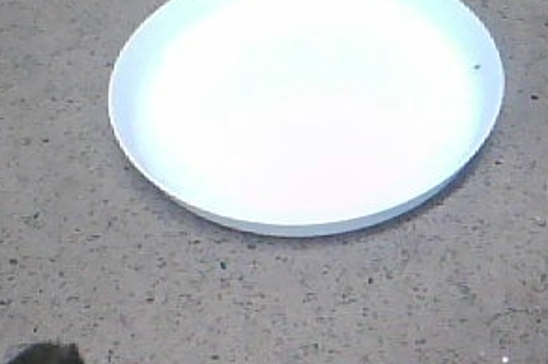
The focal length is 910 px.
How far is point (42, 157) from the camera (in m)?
0.432
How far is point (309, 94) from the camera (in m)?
0.443
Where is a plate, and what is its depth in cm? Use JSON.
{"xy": [303, 96], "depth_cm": 44.2}
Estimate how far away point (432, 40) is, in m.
0.460
